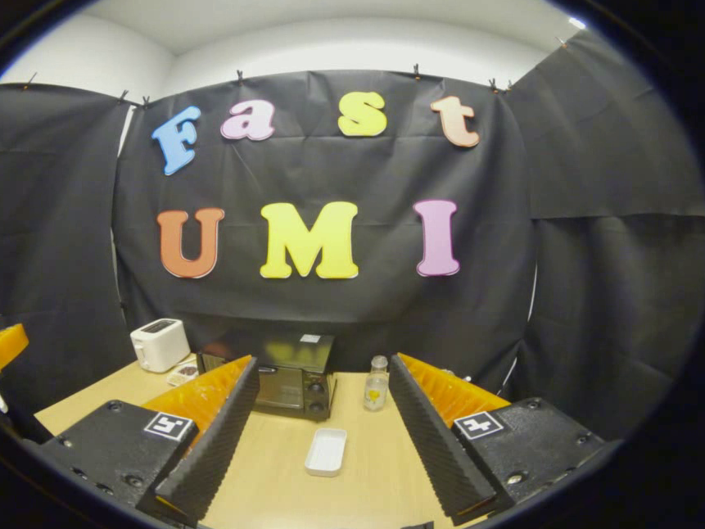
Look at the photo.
Pixel (148, 347) has a depth from the camera of 61.0 cm.
Seen from the camera, pixel (341, 383) lies at a depth of 77.7 cm.
In camera coordinates, pixel (392, 83) has a depth of 87.1 cm.
Pixel (153, 118) lies at a distance from pixel (148, 347) of about 118.0 cm.
